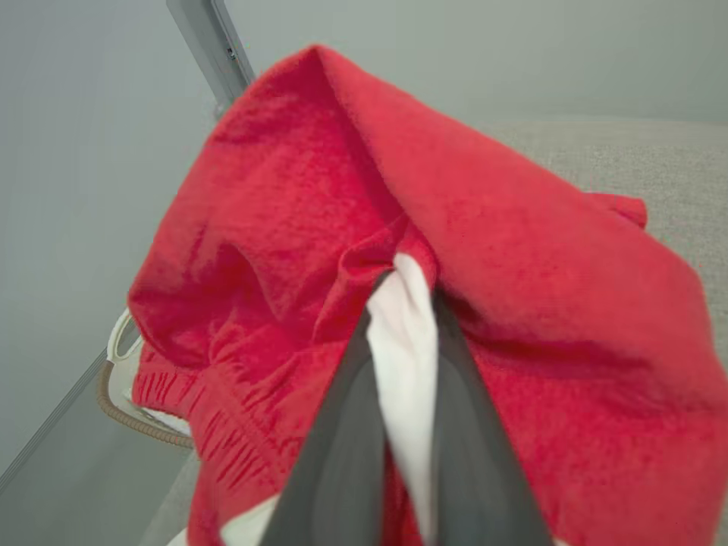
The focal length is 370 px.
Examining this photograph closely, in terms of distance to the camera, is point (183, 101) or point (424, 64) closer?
point (424, 64)

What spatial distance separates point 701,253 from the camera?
18.1 centimetres

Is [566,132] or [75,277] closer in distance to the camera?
[566,132]

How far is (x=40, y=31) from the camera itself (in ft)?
1.571

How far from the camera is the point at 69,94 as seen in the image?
1.732 ft

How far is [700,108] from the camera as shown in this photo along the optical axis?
0.420 m

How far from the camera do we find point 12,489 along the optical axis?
1.983 feet

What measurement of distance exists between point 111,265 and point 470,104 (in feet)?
2.121

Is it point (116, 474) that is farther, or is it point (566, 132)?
point (116, 474)

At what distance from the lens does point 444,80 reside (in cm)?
55.0

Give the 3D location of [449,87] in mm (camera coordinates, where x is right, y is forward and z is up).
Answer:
(134, 555, 290)

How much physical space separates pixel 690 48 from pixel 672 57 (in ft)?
0.064

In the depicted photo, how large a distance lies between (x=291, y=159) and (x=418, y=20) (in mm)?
508

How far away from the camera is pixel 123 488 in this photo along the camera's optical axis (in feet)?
1.871

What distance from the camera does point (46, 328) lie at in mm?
590

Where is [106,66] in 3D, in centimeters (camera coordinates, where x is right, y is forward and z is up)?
(-37.8, 55.0, 30.5)

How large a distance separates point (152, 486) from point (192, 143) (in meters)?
0.562

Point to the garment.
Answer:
(487, 243)
